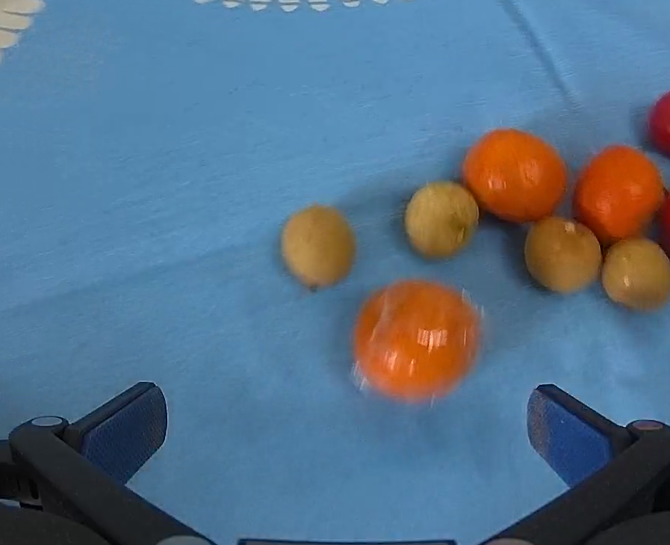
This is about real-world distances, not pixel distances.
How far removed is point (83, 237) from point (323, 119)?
106 millimetres

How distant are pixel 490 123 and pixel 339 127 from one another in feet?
0.200

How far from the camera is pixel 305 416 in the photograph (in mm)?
173

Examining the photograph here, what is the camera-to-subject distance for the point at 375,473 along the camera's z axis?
0.539 ft

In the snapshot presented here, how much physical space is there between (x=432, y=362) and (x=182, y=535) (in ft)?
0.328

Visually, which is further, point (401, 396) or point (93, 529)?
point (401, 396)

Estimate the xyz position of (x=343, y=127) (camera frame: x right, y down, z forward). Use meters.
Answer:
(0.003, -0.057, 0.214)

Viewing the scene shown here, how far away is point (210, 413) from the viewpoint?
6.84 inches

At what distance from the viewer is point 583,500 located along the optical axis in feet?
0.230

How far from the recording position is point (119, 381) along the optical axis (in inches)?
7.04

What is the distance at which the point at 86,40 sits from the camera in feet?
0.790

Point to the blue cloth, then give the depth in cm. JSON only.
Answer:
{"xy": [142, 203], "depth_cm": 20.5}

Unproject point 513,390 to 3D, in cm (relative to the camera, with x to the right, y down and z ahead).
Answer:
(5.8, 3.9, 17.3)

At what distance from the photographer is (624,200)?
6.90 inches

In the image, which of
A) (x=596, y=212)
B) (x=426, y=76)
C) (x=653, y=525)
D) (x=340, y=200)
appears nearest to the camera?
(x=653, y=525)

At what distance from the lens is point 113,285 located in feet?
0.632

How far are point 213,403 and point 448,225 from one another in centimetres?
9.7

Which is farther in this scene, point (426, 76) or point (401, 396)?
point (426, 76)
